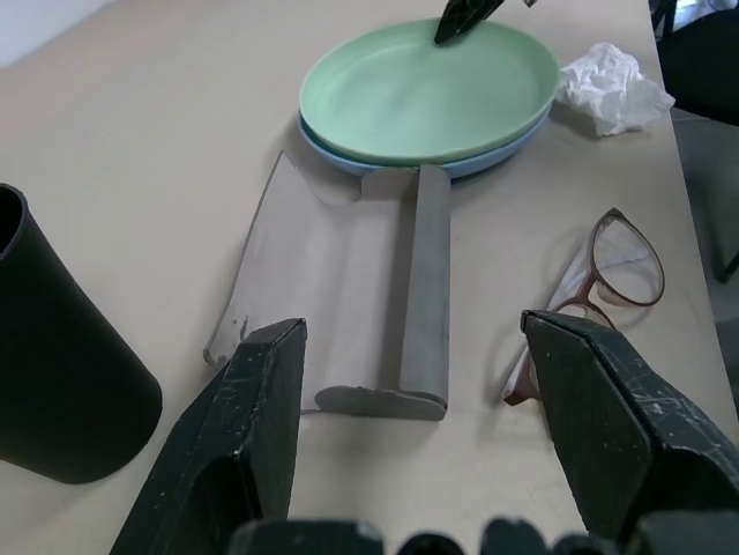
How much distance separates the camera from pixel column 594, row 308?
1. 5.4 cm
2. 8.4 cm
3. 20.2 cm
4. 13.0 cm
3
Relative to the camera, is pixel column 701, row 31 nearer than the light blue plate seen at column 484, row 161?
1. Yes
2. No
2
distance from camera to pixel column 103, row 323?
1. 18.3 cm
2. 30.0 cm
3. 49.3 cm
1
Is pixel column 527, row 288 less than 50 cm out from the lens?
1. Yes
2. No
1
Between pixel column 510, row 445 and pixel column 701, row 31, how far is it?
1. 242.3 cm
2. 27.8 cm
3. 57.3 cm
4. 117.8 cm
4
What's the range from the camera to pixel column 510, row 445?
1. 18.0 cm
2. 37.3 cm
1
